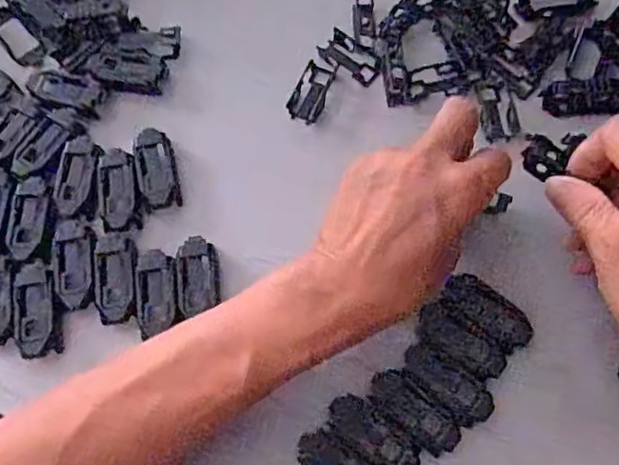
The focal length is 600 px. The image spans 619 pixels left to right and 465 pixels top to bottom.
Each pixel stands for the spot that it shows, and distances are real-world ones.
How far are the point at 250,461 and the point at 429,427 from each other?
0.304 ft

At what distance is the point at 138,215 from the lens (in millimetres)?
345

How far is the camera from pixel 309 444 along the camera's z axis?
301 mm

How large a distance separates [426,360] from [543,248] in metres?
0.100

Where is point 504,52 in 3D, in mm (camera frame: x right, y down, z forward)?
(124, -114, 382)

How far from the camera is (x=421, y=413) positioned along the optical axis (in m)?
0.305

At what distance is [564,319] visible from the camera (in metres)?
0.325

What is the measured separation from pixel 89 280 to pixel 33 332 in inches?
1.53

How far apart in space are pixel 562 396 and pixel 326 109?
0.213 meters

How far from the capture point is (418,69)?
37.8 centimetres

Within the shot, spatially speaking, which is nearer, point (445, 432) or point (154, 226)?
point (445, 432)

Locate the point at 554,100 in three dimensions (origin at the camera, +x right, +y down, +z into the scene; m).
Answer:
(0.152, -0.082, 0.374)

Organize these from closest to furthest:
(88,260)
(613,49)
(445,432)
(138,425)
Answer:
(138,425)
(445,432)
(88,260)
(613,49)

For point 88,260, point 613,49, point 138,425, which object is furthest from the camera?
point 613,49

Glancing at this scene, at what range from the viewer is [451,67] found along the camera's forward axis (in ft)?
1.245

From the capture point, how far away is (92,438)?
0.248 meters

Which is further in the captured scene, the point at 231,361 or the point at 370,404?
the point at 370,404

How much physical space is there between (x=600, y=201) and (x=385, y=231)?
103mm

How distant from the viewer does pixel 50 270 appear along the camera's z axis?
333 millimetres

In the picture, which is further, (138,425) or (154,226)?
(154,226)

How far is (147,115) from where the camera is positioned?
1.203 ft

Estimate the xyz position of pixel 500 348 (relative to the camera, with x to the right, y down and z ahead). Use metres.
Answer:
(0.100, 0.060, 0.314)

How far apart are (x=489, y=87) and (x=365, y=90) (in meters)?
0.078
